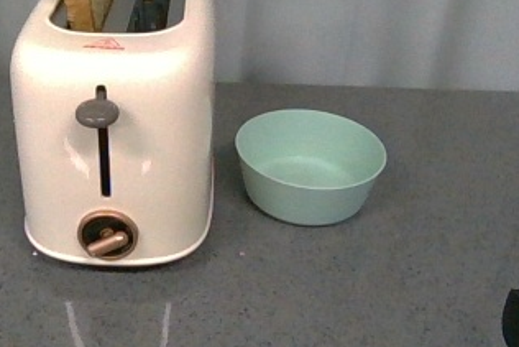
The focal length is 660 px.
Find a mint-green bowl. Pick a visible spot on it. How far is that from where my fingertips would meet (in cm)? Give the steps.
Where the fingertips would meet: pixel (237, 298), depth ≈ 10.2 cm
Mint-green bowl: pixel (314, 163), depth ≈ 57.9 cm
Ahead = object depth − fingertip depth = 57.9 − 10.2 = 47.7 cm
Right of the fingertips ≈ 10.9 cm
Down from the fingertips ≈ -1.9 cm
Total distance = √(ahead² + right² + down²) = √(47.7² + 10.9² + (-1.9)²) = 49.0 cm
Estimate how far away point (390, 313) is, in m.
0.433
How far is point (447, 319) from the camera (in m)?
0.428
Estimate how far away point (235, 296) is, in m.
0.443
